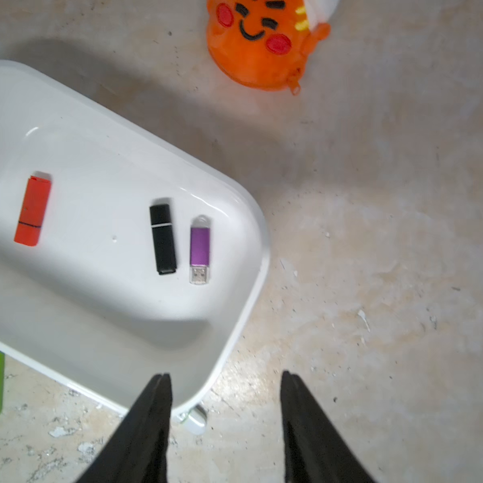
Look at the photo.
Only counting the approach direction, the red drive seen at (38, 186) is forward of the fingertip plane by seven inches.
Taken left-right from the claw, the red drive seen at (38, 186) is located six inches to the left.
Judging by the wrist camera, the tool tip reaches alignment with the red drive seen at (38, 186) by moving up.
